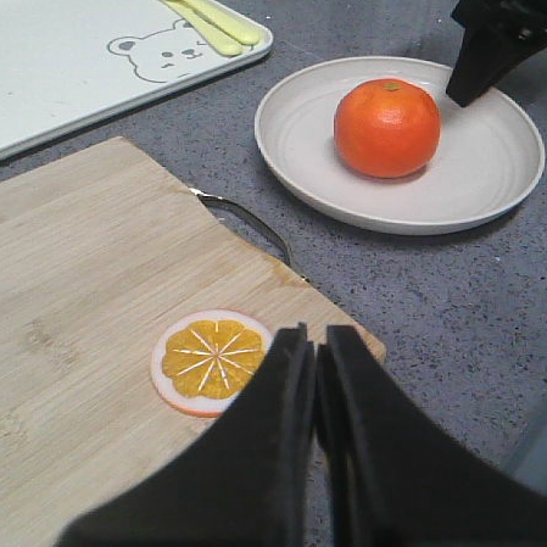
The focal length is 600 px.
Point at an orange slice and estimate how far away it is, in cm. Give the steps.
Position in the image: (207, 357)
Edge pixels: (173, 406), (236, 312)
Size in the image = √((236 − 173)² + (406 − 312)²) = 113 px
Actual size ≈ 5.5 cm
Distance = focal length × actual size ÷ size in the image = 600 × 5.5 ÷ 113 = 29.2 cm
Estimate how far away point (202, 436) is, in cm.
7.8
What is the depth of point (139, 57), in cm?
51.6
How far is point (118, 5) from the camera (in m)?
0.59
